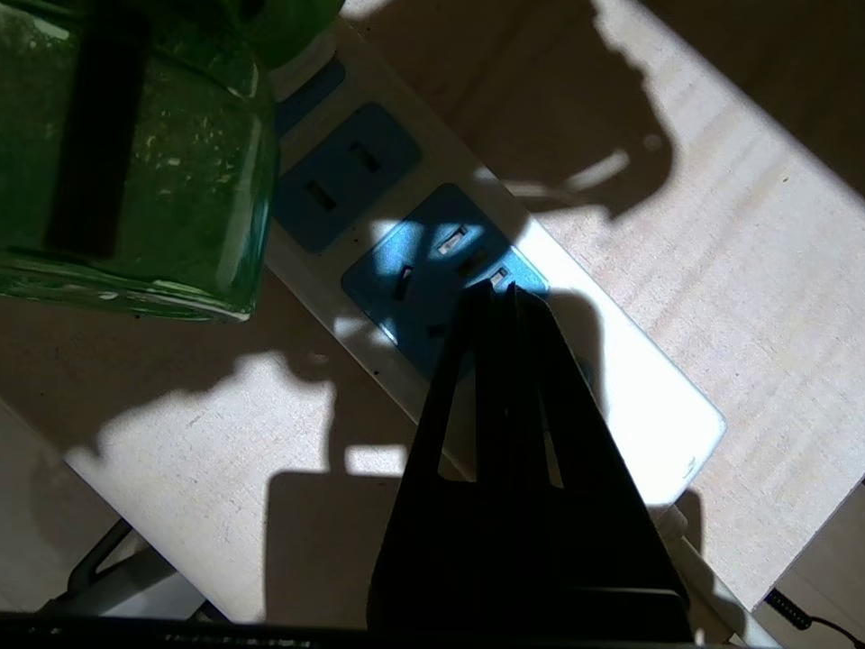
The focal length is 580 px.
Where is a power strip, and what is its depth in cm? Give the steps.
Position in the image: (642, 397)
Endpoints: (375, 378), (537, 223)
Size in the image = √((537 - 375)² + (378 - 223)²) = 224 px
True size ≈ 5.2 cm
Distance = focal length · true size / size in the image = 580 · 5.2 / 224 = 13.5 cm
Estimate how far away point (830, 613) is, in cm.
93.2
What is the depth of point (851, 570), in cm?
93.1
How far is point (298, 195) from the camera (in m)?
0.13
